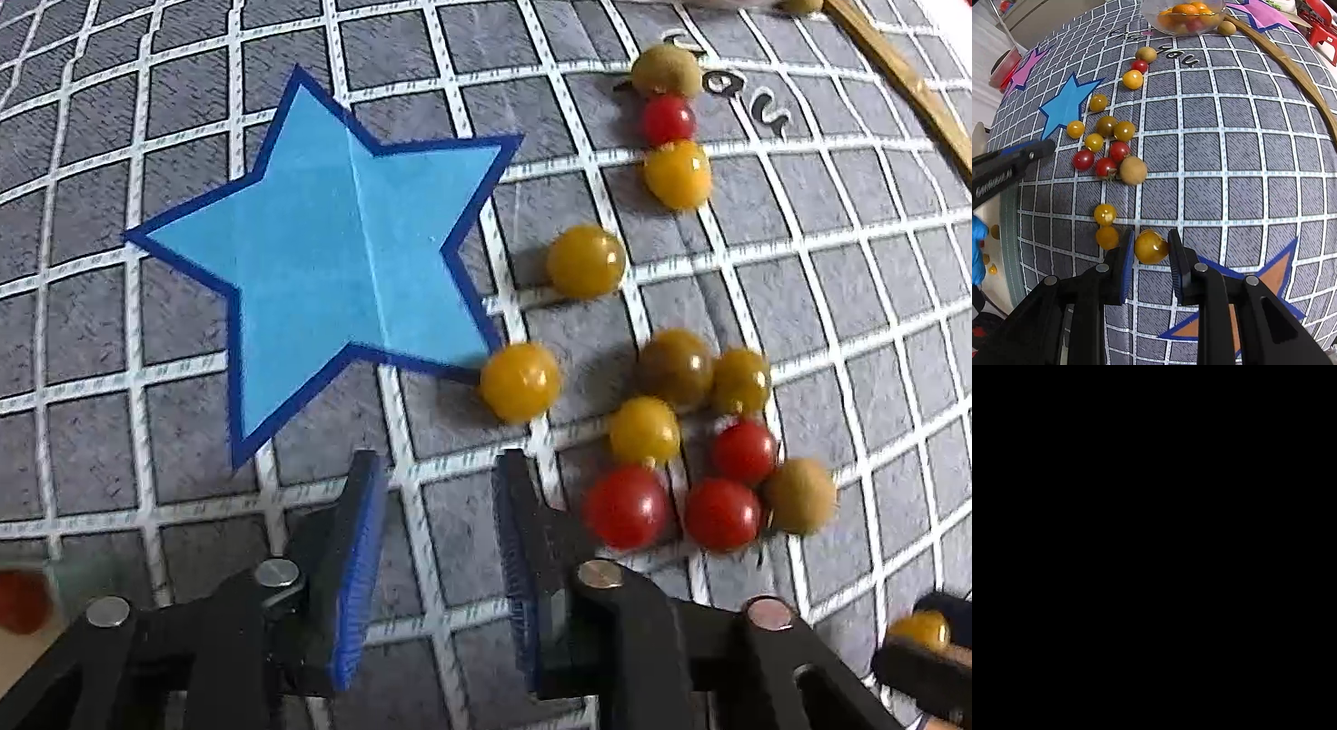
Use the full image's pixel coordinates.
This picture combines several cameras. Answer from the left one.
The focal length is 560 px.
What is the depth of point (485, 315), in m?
0.164
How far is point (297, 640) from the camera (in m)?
0.065
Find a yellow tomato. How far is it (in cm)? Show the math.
Pixel: (520, 382)
Opposite edges: (486, 407), (558, 359)
Size in pixels = √((558 - 486)² + (407 - 359)²) = 87 px
Physical size ≈ 2.3 cm
Depth = focal length · physical size / size in pixels = 560 · 2.3 / 87 = 14.8 cm
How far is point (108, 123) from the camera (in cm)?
18.1
